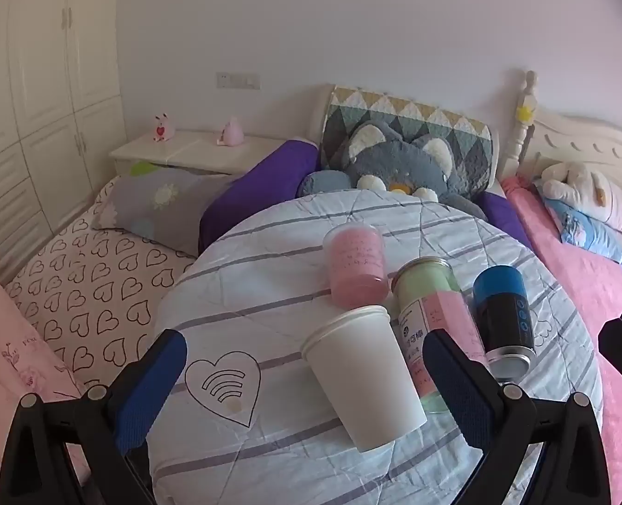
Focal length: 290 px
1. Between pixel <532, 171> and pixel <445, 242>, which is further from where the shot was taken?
pixel <532, 171>
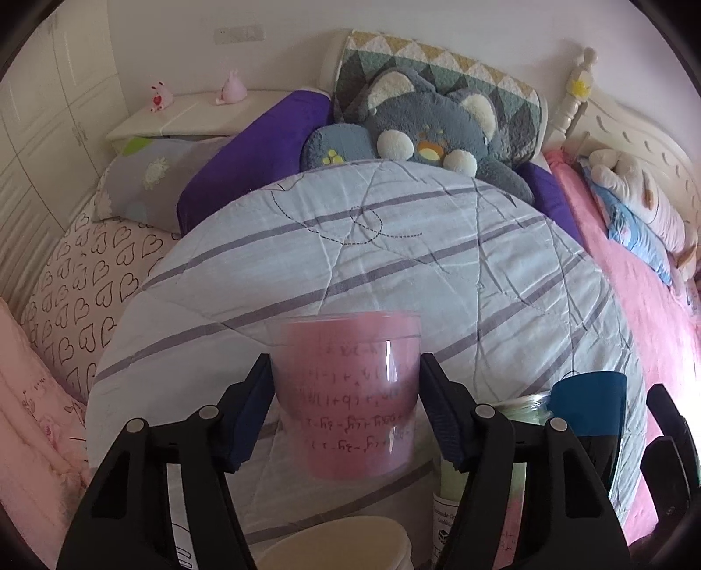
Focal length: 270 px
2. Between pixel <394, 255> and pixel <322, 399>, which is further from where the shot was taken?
pixel <394, 255>
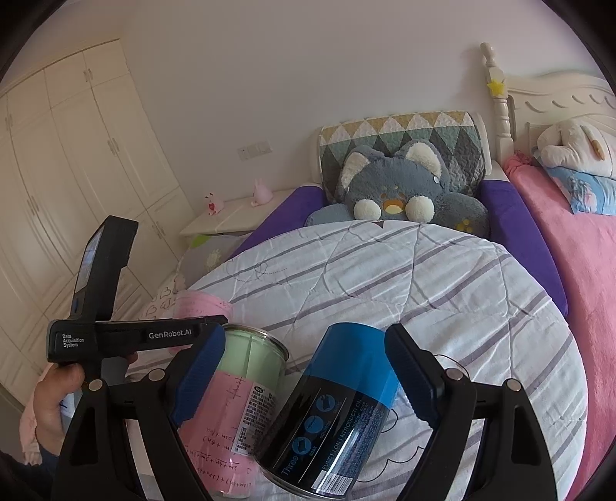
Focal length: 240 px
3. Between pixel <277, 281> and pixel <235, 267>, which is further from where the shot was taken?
pixel <235, 267>
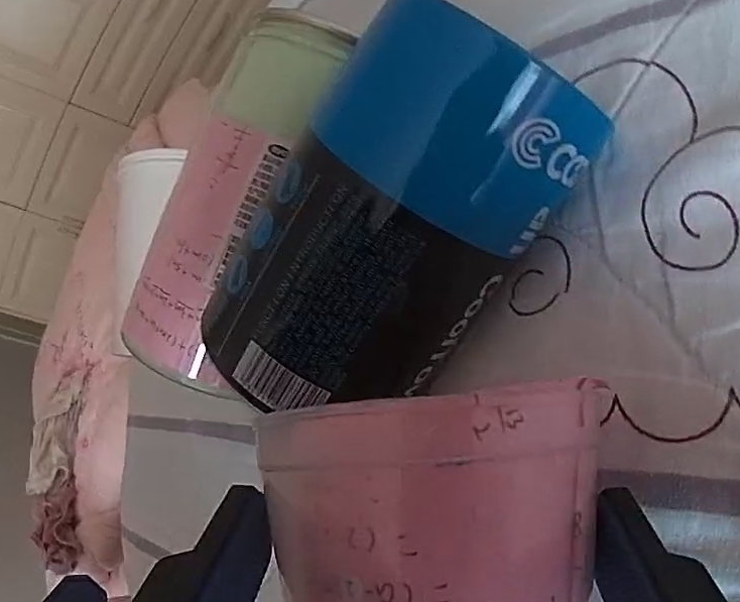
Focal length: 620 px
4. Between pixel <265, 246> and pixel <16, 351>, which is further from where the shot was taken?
pixel <16, 351>
